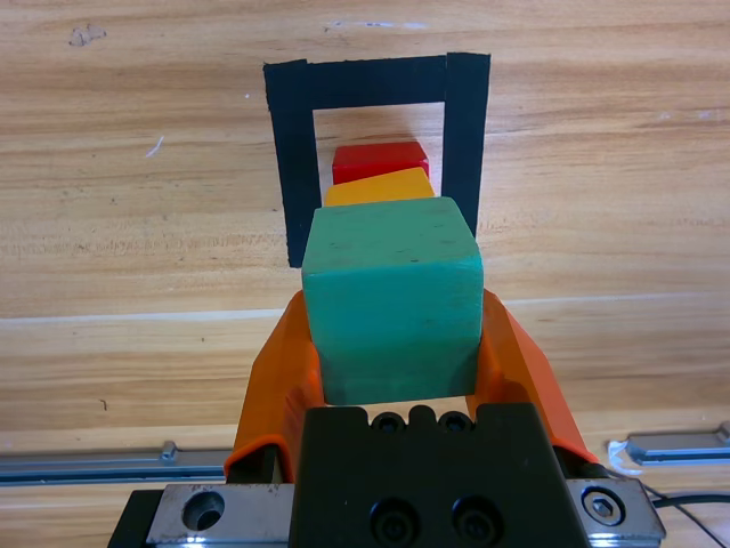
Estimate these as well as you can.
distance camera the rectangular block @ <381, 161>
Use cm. 18.9 centimetres
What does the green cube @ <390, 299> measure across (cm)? 4.2 centimetres
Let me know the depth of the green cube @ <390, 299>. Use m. 0.106 metres
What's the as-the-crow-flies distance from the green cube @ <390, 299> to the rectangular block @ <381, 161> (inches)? 3.9 inches
